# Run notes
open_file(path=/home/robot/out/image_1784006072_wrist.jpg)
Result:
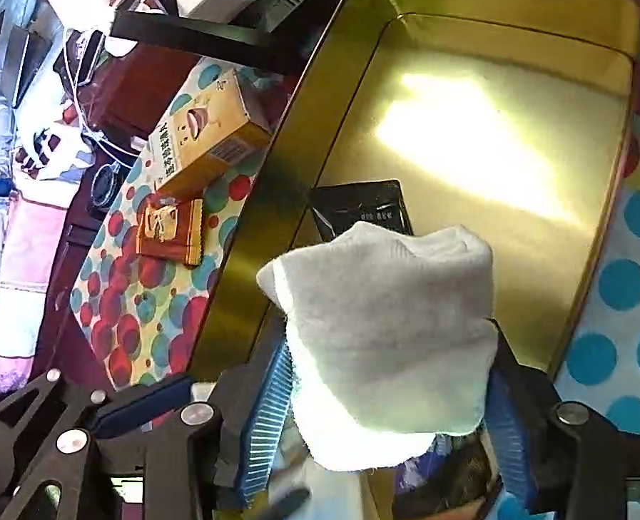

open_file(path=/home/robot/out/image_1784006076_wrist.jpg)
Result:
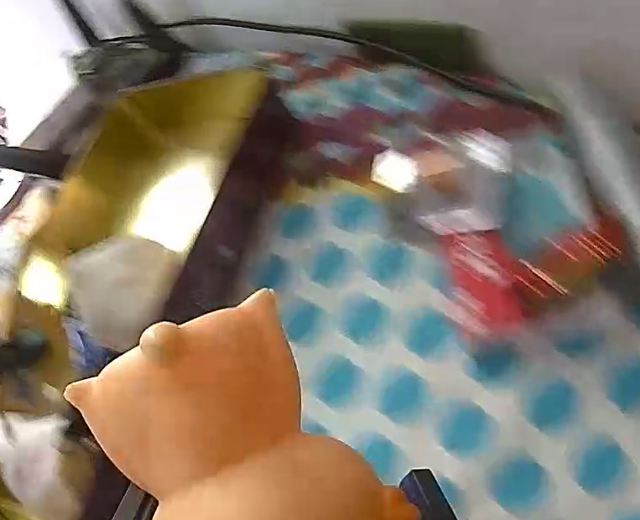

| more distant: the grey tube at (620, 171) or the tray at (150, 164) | tray |
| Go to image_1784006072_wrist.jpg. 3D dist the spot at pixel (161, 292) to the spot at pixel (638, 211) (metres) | 0.34 |
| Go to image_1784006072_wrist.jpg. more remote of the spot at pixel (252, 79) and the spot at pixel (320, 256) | spot at pixel (252, 79) |
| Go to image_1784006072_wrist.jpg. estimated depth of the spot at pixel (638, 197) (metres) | 0.18 |
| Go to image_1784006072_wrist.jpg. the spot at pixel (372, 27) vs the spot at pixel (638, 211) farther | spot at pixel (372, 27) |
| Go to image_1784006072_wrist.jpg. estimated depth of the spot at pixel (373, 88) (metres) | 0.26 |
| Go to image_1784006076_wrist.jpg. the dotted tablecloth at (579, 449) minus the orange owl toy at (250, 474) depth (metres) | 0.10 |
